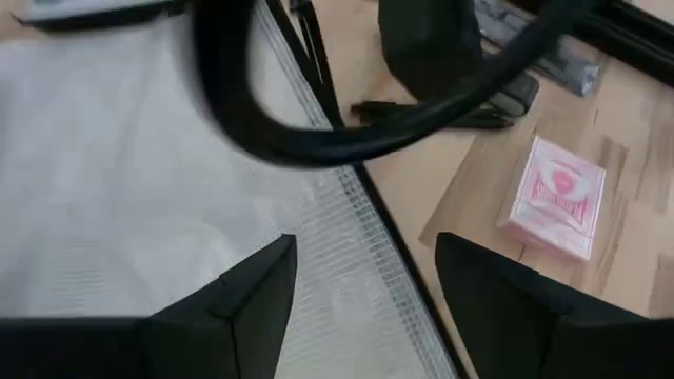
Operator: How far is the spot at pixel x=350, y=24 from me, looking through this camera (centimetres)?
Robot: 34.3cm
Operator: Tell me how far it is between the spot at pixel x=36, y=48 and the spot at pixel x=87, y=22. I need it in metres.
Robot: 0.046m
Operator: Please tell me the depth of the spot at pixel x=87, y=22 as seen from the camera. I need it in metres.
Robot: 0.290m
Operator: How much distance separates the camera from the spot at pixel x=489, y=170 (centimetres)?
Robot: 29.2cm
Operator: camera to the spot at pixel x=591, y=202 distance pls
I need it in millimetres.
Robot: 269mm
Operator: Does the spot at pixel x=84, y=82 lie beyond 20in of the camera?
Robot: no
